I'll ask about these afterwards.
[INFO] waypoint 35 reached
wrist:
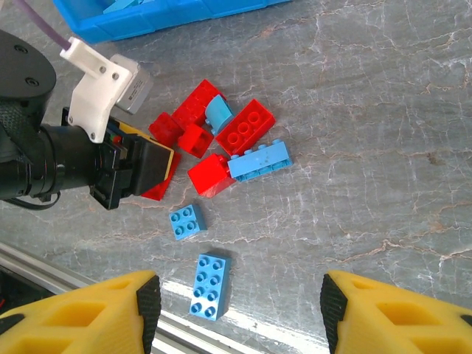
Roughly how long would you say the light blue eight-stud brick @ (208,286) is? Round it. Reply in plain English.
Roughly 7 cm.
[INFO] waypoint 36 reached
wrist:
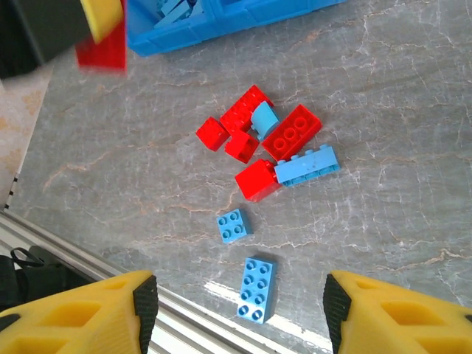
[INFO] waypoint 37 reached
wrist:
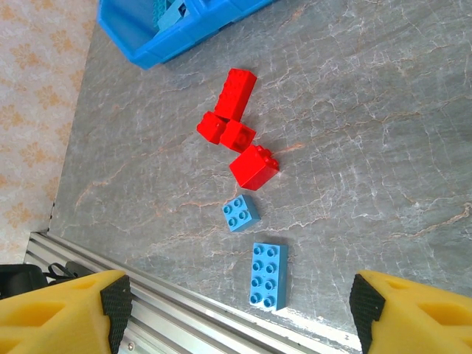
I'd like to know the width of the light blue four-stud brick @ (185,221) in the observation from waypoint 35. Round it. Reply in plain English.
The light blue four-stud brick @ (185,221) in the observation from waypoint 35: about 4 cm.
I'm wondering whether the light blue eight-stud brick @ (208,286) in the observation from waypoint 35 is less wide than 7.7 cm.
Yes.
